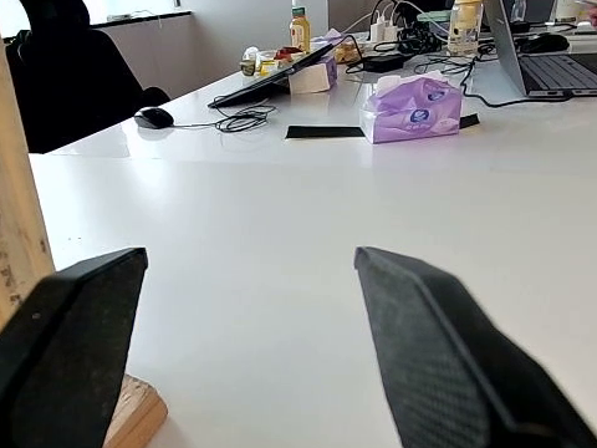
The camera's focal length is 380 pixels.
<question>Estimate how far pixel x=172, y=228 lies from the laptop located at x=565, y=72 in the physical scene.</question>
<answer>78.0 centimetres</answer>
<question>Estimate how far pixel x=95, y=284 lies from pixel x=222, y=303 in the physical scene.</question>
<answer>23.1 centimetres</answer>
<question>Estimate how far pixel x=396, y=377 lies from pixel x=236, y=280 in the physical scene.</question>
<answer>25.0 centimetres</answer>
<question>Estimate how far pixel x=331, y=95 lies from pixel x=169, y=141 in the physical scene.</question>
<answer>38.4 centimetres</answer>
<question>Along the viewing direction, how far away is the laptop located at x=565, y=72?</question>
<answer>76.5 centimetres</answer>
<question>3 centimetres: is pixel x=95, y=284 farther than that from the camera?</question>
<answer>yes</answer>
